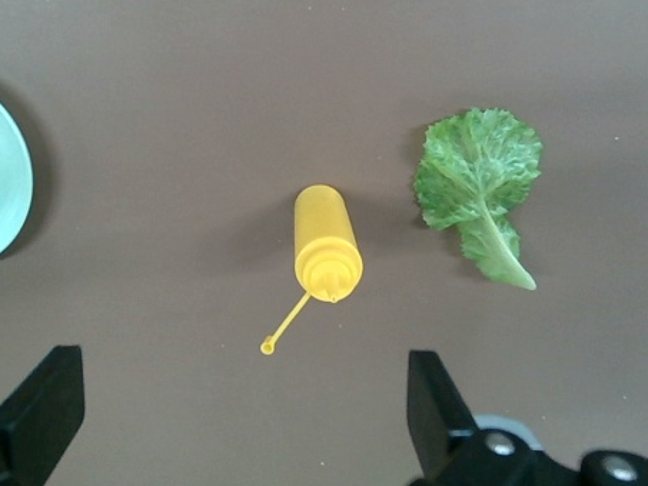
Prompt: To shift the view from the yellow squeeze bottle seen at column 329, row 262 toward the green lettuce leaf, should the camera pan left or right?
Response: right

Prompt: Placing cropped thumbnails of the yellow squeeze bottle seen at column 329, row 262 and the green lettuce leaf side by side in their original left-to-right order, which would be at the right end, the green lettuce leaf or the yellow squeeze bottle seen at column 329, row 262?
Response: the green lettuce leaf

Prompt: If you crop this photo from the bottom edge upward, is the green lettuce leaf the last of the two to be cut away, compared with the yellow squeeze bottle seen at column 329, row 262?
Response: yes

